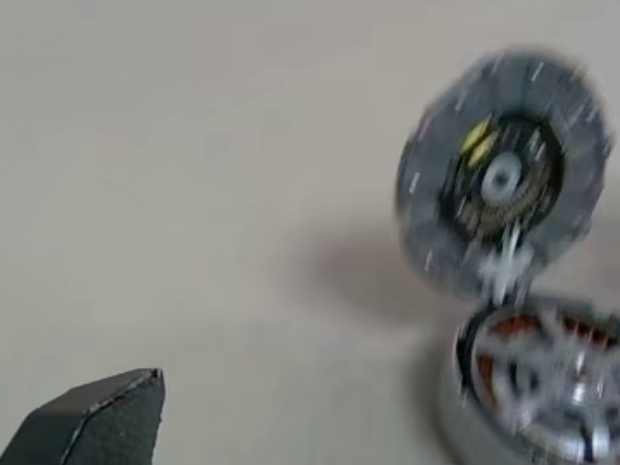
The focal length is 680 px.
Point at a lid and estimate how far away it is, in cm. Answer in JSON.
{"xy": [506, 156], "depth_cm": 24.8}
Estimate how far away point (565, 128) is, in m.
0.249
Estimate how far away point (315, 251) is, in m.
0.317
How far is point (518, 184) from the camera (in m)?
0.255
